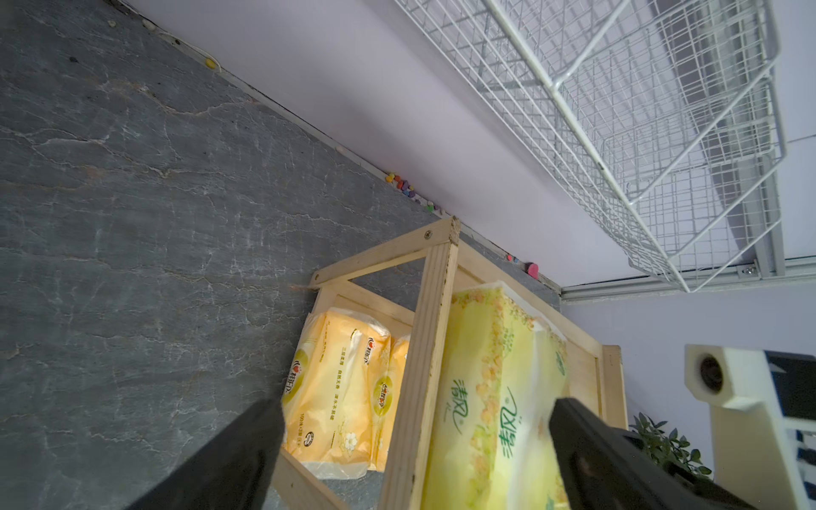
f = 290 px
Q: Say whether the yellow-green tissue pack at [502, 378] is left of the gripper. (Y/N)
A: N
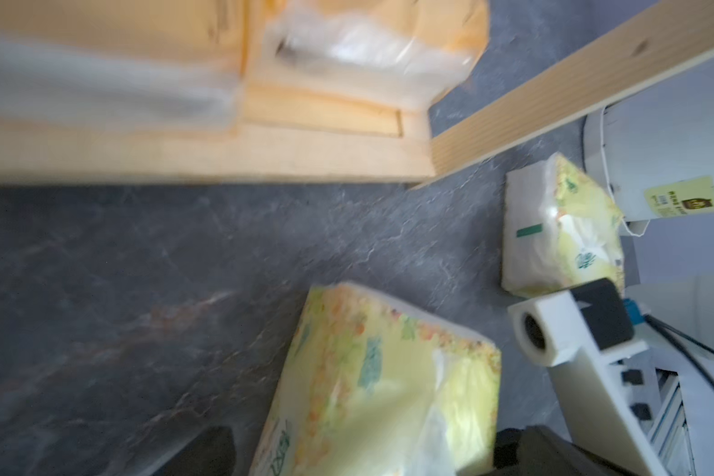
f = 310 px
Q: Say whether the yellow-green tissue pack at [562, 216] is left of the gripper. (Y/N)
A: N
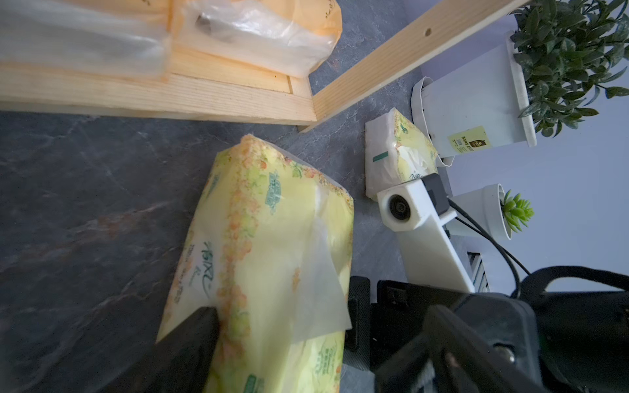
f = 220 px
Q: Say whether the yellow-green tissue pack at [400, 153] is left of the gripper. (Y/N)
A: N
